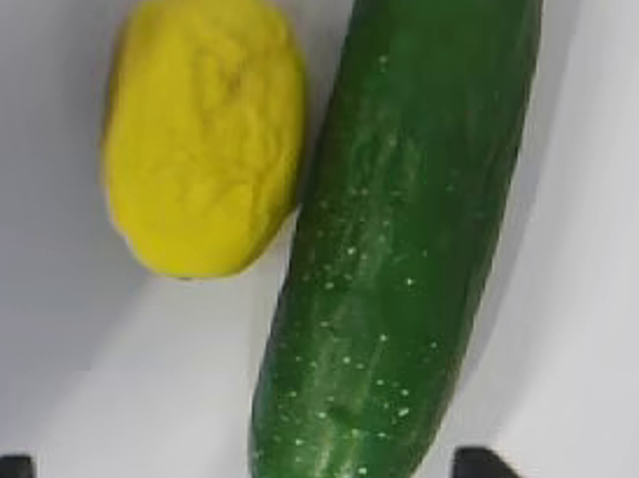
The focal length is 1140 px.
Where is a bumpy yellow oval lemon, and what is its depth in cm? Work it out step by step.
Pixel: (206, 117)
Edges: (109, 114), (301, 136)
Size in pixels = sqrt((301 - 109)^2 + (136 - 114)^2) = 193 px
Actual size ≈ 4.4 cm
Depth = focal length * actual size / size in pixels = 1140 * 4.4 / 193 = 26.0 cm
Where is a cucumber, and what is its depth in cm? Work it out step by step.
Pixel: (418, 141)
Edges: (321, 141), (506, 187)
Size in pixels = sqrt((506 - 321)^2 + (187 - 141)^2) = 191 px
Actual size ≈ 4.3 cm
Depth = focal length * actual size / size in pixels = 1140 * 4.3 / 191 = 25.7 cm
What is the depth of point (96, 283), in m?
0.303
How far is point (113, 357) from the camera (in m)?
0.304
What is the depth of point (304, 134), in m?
0.267
